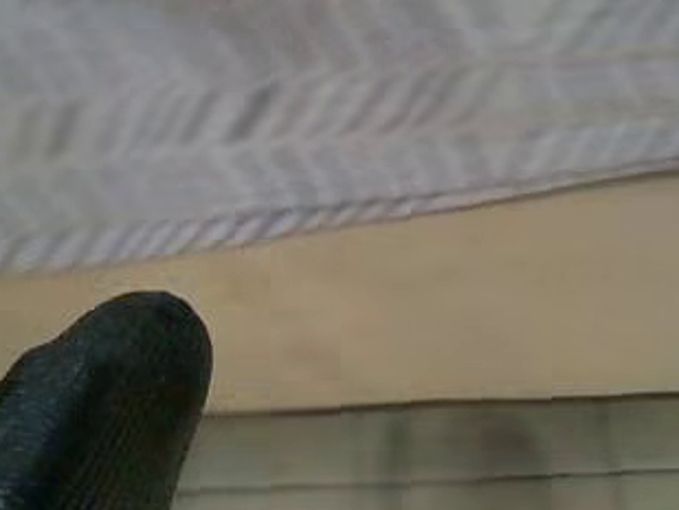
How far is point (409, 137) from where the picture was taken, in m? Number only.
0.401

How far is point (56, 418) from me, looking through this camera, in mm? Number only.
70

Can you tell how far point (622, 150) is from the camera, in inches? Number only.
15.9

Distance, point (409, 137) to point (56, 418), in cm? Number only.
34.1

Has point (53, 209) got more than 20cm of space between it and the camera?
Yes

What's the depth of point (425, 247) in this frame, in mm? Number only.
452

